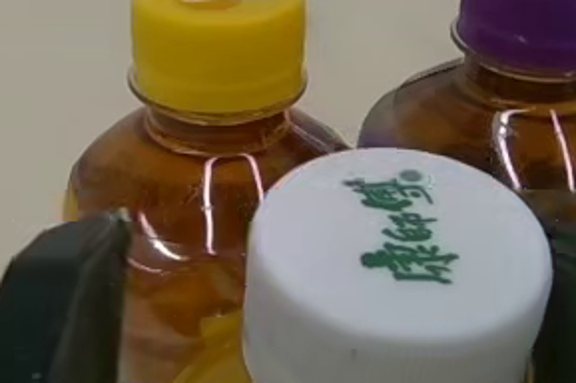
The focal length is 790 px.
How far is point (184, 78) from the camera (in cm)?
12.3
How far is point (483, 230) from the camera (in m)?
0.083
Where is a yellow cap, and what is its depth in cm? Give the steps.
Location: (218, 22)
Edges: (132, 36), (303, 36)
Span in the image = 303 - 132 = 171 px
Physical span ≈ 2.8 cm
Depth = focal length × physical span / span in the image = 790 × 2.8 / 171 = 12.9 cm
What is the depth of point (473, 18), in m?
0.141
